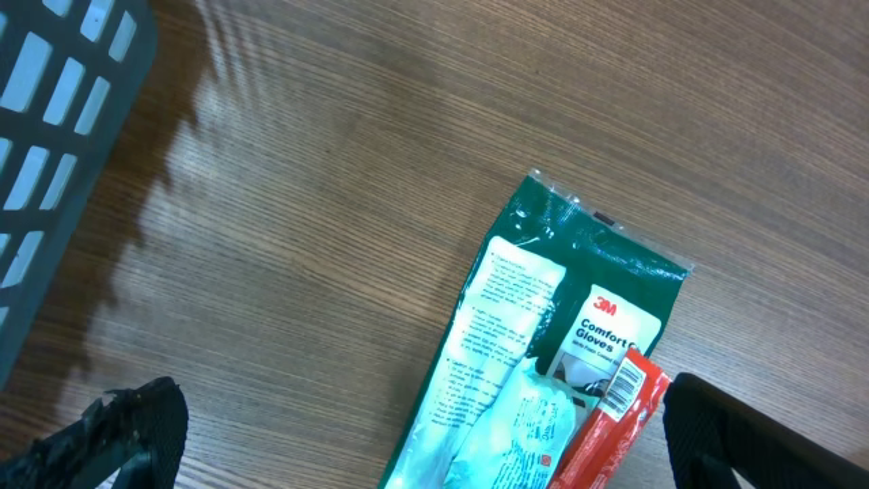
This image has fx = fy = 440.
forward reach from the gripper tips to the green package (meters)	0.160
end effector lateral offset to the green package (meters; use signs: + is right)	+0.082
